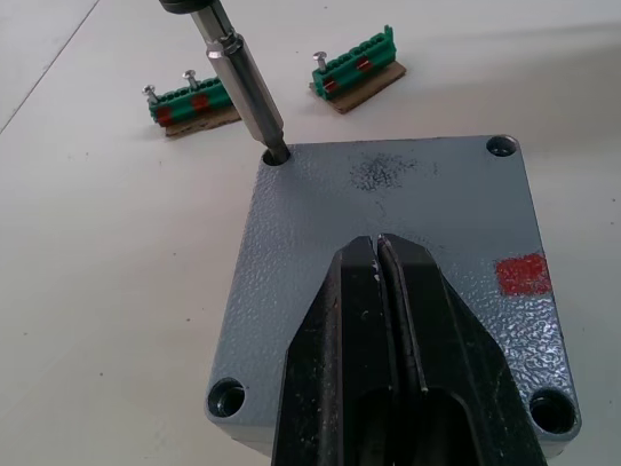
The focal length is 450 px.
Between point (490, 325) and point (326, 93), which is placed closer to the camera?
point (490, 325)

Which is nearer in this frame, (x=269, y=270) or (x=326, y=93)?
(x=269, y=270)

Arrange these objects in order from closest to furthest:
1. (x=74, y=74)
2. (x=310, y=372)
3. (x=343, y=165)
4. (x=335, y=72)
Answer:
(x=310, y=372), (x=343, y=165), (x=335, y=72), (x=74, y=74)

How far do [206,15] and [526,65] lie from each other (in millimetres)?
187

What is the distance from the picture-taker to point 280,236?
0.112 m

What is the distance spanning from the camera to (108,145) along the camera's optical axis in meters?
0.233

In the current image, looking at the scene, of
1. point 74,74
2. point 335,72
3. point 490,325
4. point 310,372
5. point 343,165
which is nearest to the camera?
point 310,372

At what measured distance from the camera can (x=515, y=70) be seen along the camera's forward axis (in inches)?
8.51

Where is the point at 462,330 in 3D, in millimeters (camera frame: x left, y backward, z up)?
(-23, -69, -15)

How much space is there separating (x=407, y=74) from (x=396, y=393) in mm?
200

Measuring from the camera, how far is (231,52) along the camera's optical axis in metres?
0.097

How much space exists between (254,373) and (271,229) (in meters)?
0.037

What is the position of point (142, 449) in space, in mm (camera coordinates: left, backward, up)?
(53, -147, -69)

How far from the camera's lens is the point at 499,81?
0.213 meters

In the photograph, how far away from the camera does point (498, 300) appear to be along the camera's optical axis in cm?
9.4

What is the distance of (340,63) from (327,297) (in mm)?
167

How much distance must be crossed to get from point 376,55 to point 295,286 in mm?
160

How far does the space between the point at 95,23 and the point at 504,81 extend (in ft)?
0.899

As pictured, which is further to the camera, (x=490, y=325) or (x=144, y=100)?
(x=144, y=100)

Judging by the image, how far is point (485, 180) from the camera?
0.111m

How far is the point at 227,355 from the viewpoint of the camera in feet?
0.316

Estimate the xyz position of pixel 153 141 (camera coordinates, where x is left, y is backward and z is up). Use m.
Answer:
(0.079, -0.229, 0.047)

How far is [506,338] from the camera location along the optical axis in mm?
89
